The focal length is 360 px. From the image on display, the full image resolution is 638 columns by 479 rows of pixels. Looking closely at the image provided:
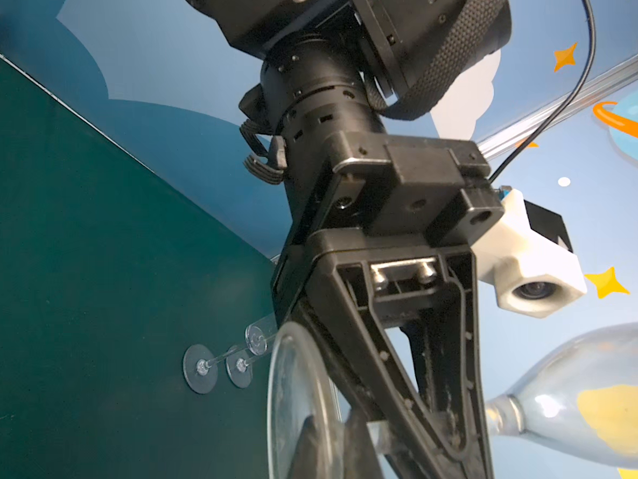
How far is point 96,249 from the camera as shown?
1.648 ft

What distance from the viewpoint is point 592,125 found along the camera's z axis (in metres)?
0.762

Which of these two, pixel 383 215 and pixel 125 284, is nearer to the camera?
pixel 383 215

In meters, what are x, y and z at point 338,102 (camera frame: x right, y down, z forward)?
(0.009, -0.059, 0.164)

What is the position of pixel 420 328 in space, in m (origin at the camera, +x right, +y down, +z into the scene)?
(0.043, 0.035, 0.154)

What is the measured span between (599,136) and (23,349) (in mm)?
1008

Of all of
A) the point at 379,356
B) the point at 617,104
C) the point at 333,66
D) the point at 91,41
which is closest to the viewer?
the point at 379,356

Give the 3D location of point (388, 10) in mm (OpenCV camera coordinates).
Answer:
(33, -101, 166)

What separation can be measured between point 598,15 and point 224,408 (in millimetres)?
950

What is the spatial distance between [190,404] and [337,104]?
49.9 centimetres

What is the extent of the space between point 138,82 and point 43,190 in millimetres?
251

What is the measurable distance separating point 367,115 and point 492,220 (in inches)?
2.77

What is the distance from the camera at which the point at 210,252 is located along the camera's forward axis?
2.390 feet

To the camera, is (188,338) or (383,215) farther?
(188,338)

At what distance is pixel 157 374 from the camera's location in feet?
1.663

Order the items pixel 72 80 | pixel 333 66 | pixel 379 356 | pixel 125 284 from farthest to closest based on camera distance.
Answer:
pixel 72 80, pixel 125 284, pixel 333 66, pixel 379 356

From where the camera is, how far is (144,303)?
53.7 centimetres

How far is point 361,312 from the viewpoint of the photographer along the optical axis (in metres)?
0.126

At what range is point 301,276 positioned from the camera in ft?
0.474

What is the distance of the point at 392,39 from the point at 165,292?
0.524 meters

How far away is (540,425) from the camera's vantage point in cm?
14.2

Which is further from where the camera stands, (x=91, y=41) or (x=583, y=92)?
(x=583, y=92)

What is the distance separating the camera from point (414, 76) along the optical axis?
0.554ft
